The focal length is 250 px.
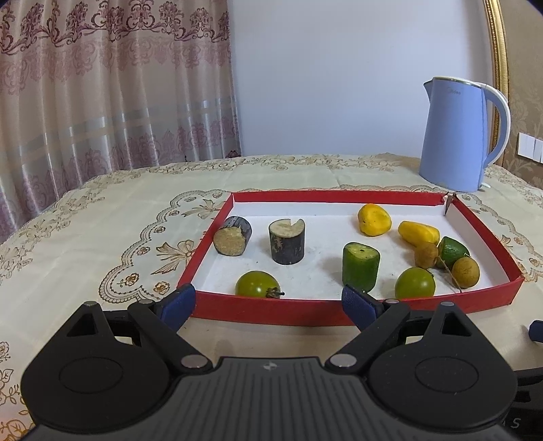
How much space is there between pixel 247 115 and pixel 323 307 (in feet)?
4.142

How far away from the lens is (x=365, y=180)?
0.444 metres

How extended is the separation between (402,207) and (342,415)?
0.323 meters

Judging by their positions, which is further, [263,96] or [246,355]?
[263,96]

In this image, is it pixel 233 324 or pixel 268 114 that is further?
pixel 268 114

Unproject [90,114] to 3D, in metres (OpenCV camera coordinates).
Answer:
(-0.617, -0.380, 0.652)

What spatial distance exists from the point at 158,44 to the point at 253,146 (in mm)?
731

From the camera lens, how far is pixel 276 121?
1.192 m

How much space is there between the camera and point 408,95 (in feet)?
2.798

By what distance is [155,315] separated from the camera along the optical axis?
0.081 metres

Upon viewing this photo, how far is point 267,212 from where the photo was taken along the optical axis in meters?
0.336

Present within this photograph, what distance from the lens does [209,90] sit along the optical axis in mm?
1119

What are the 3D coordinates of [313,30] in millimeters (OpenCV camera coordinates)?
(198, -879, 882)

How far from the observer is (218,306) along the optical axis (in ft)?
0.576

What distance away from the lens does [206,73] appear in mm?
1061

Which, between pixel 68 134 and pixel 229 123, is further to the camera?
pixel 229 123

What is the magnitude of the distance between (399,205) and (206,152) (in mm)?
1085

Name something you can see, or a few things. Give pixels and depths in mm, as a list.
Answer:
- green avocado-like fruit (453, 251): 201 mm
- blue electric kettle (456, 134): 368 mm
- red-walled tray (272, 310): 169 mm
